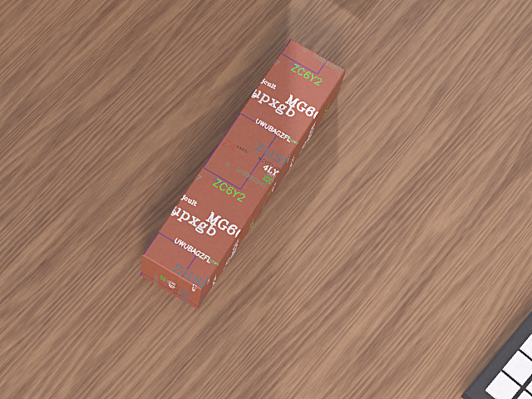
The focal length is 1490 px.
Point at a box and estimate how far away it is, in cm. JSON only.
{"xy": [242, 174], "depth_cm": 97.3}
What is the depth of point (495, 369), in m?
0.963
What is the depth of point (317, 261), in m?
0.995
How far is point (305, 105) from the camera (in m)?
0.999
